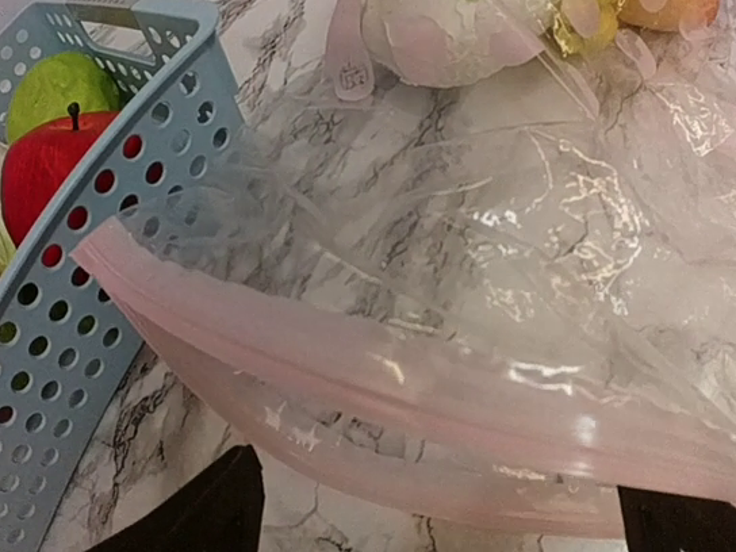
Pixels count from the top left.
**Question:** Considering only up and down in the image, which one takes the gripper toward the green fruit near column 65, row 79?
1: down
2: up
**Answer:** 2

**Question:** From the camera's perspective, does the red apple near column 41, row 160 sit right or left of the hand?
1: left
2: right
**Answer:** 1

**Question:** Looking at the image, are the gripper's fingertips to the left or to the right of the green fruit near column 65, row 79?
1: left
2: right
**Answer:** 2

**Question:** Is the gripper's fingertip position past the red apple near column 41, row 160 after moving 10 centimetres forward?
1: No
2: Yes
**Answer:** 2

